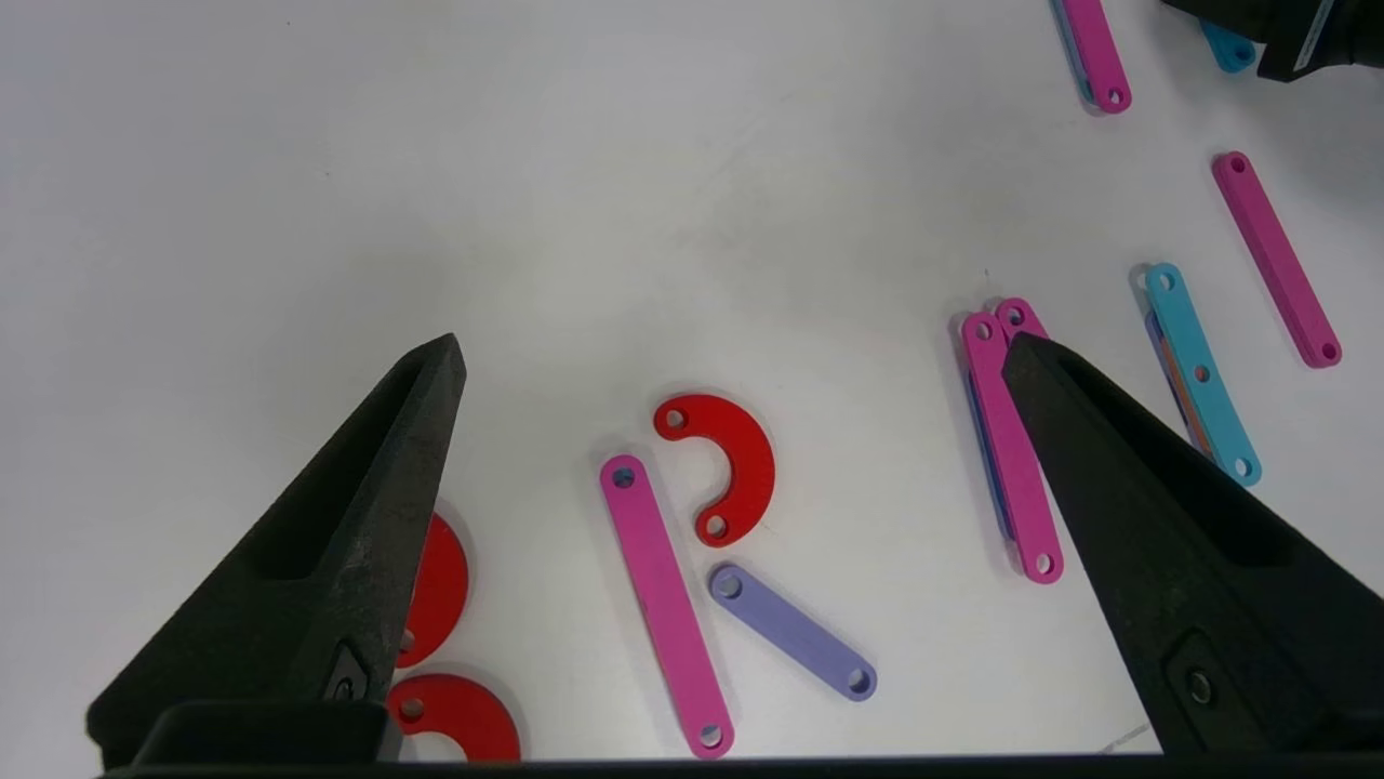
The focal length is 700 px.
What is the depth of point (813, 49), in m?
0.356
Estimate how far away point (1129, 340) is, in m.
0.359
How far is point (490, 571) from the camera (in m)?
0.292
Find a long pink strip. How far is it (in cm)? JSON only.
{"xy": [982, 333], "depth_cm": 33.7}
